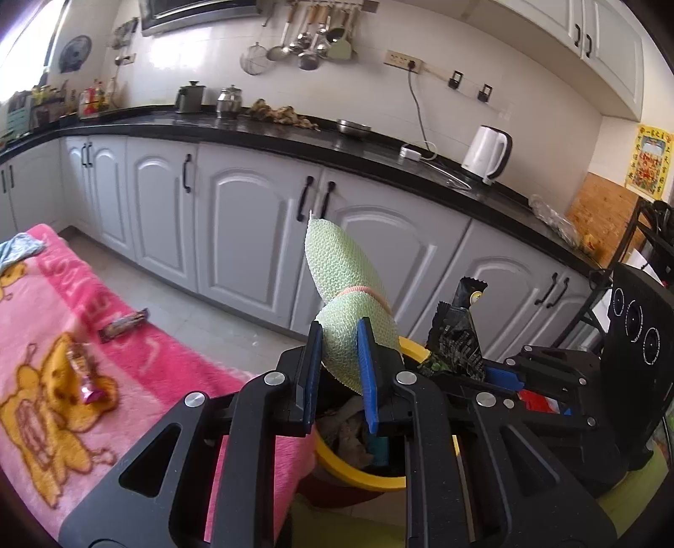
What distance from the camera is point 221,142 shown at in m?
0.60

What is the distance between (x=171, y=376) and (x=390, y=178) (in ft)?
1.85

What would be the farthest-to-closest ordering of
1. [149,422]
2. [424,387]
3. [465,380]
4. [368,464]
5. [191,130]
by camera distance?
1. [191,130]
2. [368,464]
3. [149,422]
4. [465,380]
5. [424,387]

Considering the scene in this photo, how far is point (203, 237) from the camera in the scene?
79.1 cm

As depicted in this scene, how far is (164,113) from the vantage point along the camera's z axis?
2.889 feet

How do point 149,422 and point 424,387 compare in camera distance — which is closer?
point 424,387

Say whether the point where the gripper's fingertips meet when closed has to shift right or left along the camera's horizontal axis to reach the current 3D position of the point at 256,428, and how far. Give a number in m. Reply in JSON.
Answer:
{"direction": "left", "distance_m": 0.022}

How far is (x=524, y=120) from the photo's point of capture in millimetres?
808

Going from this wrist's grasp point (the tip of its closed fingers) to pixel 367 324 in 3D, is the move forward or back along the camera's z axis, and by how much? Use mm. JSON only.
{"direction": "back", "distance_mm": 18}

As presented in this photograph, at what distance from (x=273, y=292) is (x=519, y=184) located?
1.18m

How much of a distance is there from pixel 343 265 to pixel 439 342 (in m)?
0.07

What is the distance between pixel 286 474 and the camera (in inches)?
7.23

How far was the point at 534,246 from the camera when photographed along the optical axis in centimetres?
56.4

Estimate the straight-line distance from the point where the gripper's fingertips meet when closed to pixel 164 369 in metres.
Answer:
0.23

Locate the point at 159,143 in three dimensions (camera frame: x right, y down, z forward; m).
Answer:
(-0.583, -0.409, 0.635)

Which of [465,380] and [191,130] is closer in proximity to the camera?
[465,380]

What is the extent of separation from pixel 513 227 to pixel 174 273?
1189 millimetres

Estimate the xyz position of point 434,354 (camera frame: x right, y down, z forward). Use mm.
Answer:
(50, 45, 123)

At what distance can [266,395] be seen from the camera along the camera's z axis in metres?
0.07

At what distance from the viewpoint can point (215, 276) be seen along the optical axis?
0.87 metres

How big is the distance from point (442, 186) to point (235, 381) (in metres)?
0.56

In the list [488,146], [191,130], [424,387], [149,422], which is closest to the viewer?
[424,387]

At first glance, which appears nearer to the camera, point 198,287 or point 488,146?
point 488,146

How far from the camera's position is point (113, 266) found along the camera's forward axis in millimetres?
984

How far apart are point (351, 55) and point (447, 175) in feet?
2.32

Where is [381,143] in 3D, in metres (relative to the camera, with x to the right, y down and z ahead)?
(0.187, -0.527, 1.005)

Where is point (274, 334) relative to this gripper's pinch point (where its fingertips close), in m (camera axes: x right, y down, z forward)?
(-0.253, 0.234, 0.877)
